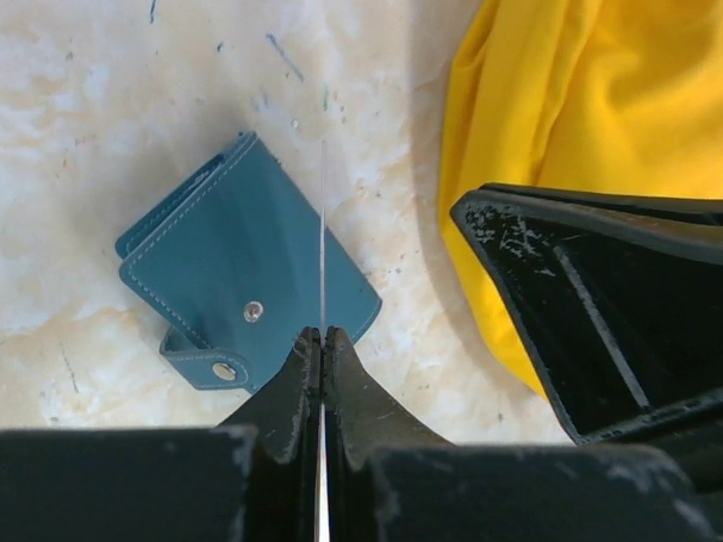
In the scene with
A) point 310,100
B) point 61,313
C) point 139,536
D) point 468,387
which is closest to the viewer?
point 139,536

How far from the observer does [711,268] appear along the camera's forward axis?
119 millimetres

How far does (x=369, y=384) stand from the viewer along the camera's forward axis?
0.10 metres

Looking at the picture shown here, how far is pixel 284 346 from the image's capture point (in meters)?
0.22

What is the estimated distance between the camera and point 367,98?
248 mm

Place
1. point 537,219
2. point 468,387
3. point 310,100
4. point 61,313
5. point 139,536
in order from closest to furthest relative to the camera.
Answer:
point 139,536, point 537,219, point 61,313, point 310,100, point 468,387

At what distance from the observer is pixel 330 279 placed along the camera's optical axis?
0.23m

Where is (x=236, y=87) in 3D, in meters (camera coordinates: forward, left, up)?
(0.211, 0.052, 0.076)

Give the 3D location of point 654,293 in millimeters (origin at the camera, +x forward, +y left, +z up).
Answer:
(130, -71, -6)

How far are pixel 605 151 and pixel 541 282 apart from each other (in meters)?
0.12

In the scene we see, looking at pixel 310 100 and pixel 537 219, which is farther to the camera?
pixel 310 100

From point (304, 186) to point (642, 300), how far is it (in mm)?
149

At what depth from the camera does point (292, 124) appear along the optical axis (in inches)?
8.97

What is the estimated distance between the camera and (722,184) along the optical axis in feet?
0.81

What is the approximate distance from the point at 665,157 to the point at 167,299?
0.737 ft

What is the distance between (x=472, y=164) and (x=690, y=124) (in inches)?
3.72

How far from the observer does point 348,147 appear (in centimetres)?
24.7

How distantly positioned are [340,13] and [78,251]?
0.15 meters

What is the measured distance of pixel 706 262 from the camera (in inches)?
4.60

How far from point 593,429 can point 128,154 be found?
0.597 feet

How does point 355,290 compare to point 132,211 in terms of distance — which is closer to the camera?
point 132,211

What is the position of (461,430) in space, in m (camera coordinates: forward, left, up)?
(0.329, -0.062, -0.101)
